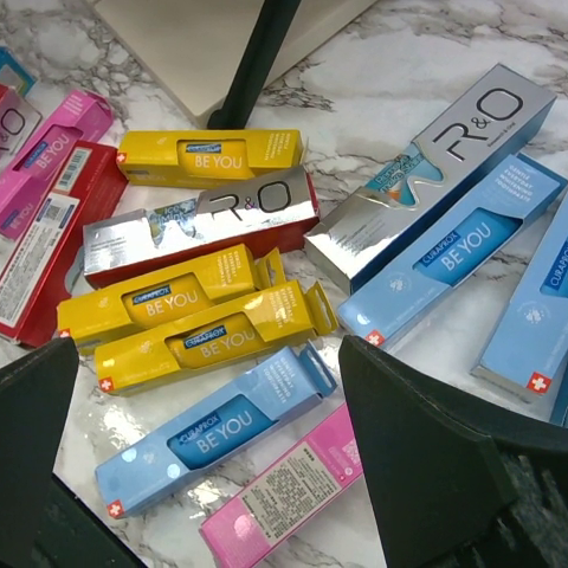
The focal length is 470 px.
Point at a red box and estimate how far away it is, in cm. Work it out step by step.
Pixel: (44, 266)
Opposite edges: (9, 338), (111, 147)
Span in pixels = sqrt((111 - 9)^2 + (338 - 147)^2) = 217 px
True span: about 18.3 cm
Depth = focal length * true span / span in pixels = 470 * 18.3 / 217 = 39.6 cm
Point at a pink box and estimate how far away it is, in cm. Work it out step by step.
Pixel: (320, 466)
Opposite edges: (268, 469), (309, 517)
Span in pixels = sqrt((309 - 268)^2 + (517 - 469)^2) = 63 px
True span: about 3.5 cm
Depth = focal length * true span / span in pixels = 470 * 3.5 / 63 = 26.1 cm
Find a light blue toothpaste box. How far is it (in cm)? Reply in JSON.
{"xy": [522, 360], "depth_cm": 26.2}
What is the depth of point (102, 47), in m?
0.523
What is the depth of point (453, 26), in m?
0.393
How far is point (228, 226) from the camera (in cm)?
34.1
